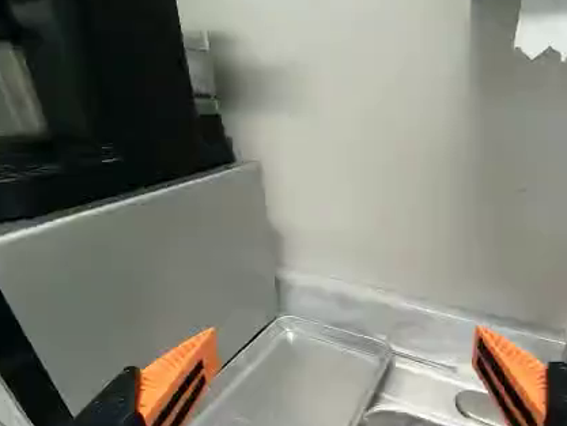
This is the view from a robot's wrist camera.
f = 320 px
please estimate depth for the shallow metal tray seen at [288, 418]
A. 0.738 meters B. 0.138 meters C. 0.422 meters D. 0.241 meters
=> C. 0.422 meters
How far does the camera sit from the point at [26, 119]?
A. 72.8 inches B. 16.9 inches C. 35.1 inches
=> B. 16.9 inches
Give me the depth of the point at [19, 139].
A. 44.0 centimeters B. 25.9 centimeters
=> A. 44.0 centimeters
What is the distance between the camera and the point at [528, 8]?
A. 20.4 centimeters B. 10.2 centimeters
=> A. 20.4 centimeters
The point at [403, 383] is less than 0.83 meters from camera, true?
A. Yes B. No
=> A. Yes
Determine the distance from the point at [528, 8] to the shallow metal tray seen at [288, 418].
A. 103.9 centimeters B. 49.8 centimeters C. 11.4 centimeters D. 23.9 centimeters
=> B. 49.8 centimeters
